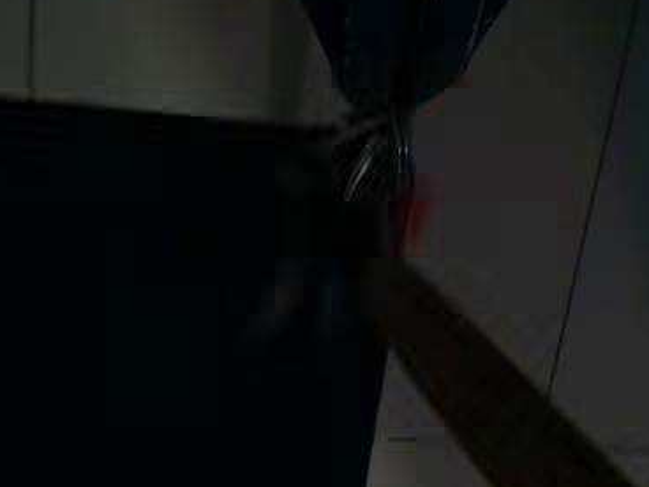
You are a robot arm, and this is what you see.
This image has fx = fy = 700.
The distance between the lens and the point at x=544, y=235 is 0.764 m.
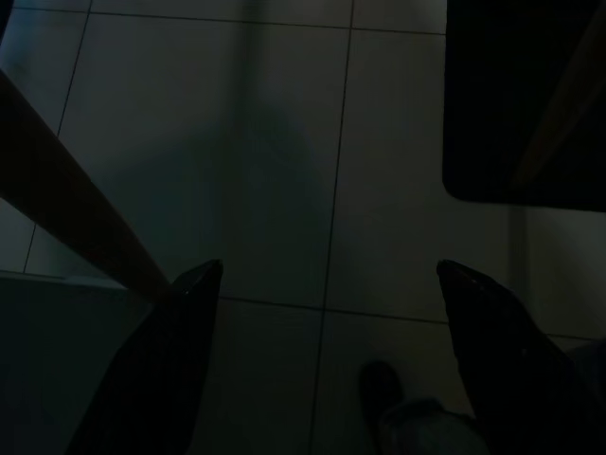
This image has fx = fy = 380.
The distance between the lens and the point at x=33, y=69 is 0.801 m.
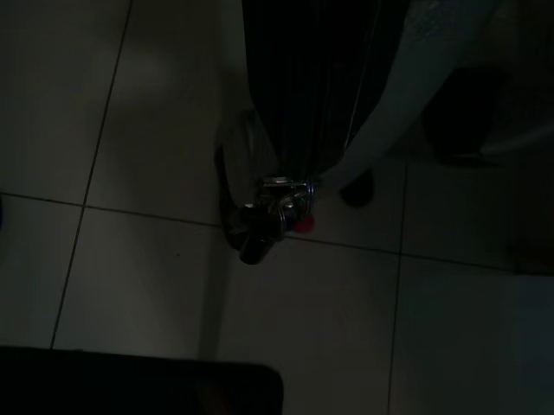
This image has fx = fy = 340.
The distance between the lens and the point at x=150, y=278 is 0.572 m.
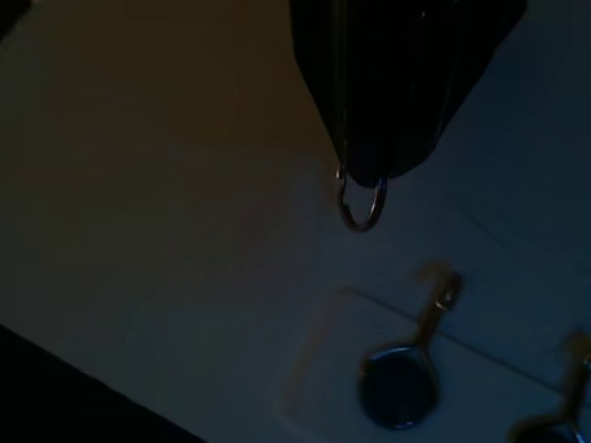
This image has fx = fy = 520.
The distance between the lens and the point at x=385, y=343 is 0.134 m.
